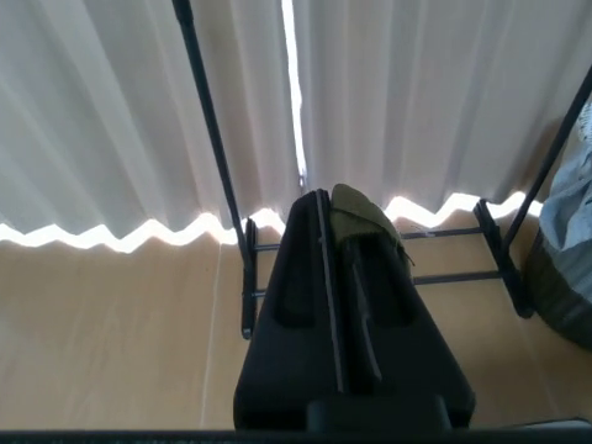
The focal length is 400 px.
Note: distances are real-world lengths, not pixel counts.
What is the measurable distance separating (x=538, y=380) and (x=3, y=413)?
53.23 inches

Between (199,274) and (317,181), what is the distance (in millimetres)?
460

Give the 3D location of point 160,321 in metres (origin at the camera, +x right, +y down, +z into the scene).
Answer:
(-0.388, 0.284, 1.161)

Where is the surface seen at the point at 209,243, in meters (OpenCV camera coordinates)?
(-0.283, 0.069, 1.317)

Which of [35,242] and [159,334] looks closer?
[159,334]

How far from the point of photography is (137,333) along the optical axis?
3.752 feet

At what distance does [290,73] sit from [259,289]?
2.005 feet

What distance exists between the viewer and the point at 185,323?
1.148m

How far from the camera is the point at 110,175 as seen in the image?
1.175 m

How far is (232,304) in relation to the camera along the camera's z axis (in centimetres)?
117.3

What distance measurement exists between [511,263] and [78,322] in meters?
1.265

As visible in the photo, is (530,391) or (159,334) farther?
(159,334)

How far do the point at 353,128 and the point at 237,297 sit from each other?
580 millimetres

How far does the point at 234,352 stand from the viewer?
1.084 meters

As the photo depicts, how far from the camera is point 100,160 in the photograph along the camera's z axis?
3.698 feet

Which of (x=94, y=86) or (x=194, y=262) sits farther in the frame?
(x=194, y=262)

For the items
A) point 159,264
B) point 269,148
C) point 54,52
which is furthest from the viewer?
point 159,264

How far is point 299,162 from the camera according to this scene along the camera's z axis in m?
1.123

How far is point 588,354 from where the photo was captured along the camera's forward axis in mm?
1002

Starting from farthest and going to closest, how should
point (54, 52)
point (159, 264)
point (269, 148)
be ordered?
1. point (159, 264)
2. point (269, 148)
3. point (54, 52)

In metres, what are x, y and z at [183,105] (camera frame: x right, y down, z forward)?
(-0.281, -0.290, 1.004)

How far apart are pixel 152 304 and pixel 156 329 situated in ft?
0.284

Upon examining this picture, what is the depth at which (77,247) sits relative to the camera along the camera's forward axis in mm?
1357
